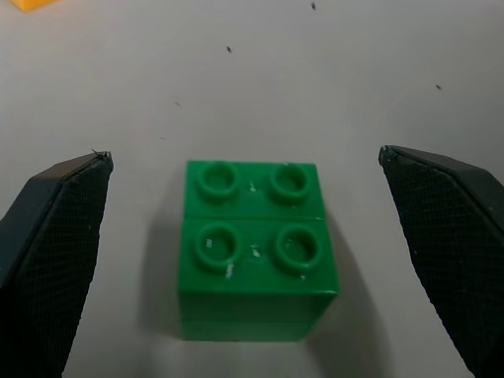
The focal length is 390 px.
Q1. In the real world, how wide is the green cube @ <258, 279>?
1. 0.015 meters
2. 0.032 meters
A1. 2. 0.032 meters

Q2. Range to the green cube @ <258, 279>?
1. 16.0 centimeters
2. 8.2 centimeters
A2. 2. 8.2 centimeters

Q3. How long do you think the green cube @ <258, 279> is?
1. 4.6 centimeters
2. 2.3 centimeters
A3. 1. 4.6 centimeters

